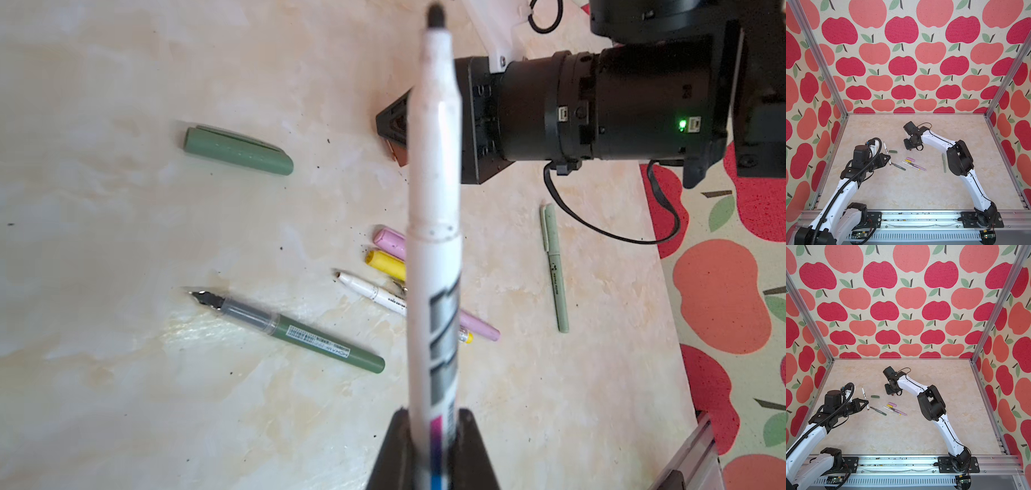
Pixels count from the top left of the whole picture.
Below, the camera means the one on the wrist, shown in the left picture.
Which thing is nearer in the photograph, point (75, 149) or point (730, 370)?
point (75, 149)

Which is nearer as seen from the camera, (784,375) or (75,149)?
(75,149)

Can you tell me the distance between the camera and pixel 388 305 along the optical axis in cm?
27.3

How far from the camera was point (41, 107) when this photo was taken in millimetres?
185

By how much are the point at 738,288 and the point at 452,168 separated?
2.695 feet

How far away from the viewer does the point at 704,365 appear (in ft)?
2.170

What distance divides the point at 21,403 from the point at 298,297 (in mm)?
118

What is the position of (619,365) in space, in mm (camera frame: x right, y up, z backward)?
(300, -147, -484)

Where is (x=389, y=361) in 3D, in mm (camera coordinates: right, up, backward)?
(-1, -76, -275)

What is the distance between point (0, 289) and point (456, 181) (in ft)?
0.664

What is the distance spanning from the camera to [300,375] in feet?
0.778

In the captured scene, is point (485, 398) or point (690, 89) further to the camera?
point (485, 398)

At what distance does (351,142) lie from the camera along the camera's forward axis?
0.934 ft

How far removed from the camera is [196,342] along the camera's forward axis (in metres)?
0.209

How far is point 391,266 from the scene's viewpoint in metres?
0.276

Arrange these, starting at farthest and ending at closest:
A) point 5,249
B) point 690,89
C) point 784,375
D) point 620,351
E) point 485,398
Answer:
point 784,375 > point 620,351 > point 485,398 > point 5,249 > point 690,89

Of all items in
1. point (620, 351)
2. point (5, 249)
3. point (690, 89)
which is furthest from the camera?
point (620, 351)

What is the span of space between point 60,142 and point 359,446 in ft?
0.721

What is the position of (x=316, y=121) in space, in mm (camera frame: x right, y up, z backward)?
(-53, 83, -269)

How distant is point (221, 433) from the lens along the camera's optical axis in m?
0.210

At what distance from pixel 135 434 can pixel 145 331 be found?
0.138 ft

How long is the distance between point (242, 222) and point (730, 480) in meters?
0.888

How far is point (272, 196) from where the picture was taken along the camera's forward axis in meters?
0.242
